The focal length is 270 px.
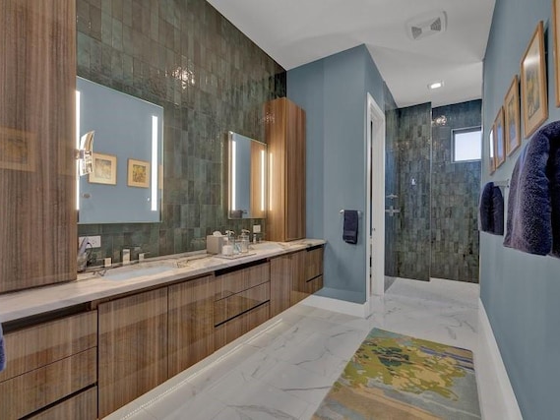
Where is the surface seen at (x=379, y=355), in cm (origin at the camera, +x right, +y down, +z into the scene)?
(81, 120, 224)

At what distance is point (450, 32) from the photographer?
282 centimetres

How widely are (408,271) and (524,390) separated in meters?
3.57

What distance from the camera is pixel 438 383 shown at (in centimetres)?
190

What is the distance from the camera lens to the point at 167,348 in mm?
1442

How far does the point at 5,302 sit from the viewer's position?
988mm

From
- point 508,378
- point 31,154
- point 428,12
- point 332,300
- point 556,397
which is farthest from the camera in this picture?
point 332,300

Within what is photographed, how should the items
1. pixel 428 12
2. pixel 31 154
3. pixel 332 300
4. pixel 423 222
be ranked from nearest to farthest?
pixel 31 154 → pixel 428 12 → pixel 332 300 → pixel 423 222

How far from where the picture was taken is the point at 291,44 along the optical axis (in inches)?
119

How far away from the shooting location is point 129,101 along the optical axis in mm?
1818

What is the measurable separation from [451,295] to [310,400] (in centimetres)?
316

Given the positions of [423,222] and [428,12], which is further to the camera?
[423,222]

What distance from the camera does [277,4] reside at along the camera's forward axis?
242 cm

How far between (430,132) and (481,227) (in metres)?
3.35

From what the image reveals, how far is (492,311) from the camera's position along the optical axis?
2357mm

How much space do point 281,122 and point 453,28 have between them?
6.32 feet

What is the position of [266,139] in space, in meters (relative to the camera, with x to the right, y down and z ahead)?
(-0.16, -0.82, 3.15)

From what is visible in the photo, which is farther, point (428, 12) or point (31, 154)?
point (428, 12)

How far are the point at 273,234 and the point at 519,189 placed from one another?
246 centimetres

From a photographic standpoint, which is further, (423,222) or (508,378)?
(423,222)

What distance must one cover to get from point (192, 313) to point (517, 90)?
2.22 metres

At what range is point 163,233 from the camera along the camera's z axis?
2027mm

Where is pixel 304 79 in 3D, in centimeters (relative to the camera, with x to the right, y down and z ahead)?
(31, -166, 345)
